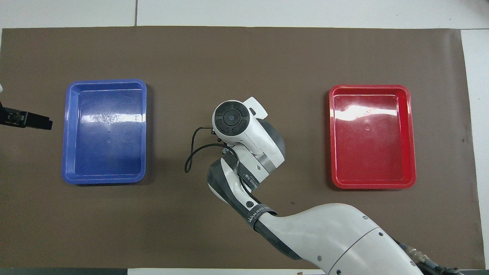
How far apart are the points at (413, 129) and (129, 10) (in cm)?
103.2
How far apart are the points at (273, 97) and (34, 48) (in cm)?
84.4
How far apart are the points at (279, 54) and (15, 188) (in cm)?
96.5
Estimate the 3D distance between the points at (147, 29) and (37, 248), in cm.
78.4
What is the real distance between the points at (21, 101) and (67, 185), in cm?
33.2
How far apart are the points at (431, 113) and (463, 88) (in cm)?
14.0
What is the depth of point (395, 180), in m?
0.837
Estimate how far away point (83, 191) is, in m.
0.841
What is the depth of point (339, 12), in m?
0.913
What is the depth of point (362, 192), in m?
0.837
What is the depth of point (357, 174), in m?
0.843
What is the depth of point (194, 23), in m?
0.907
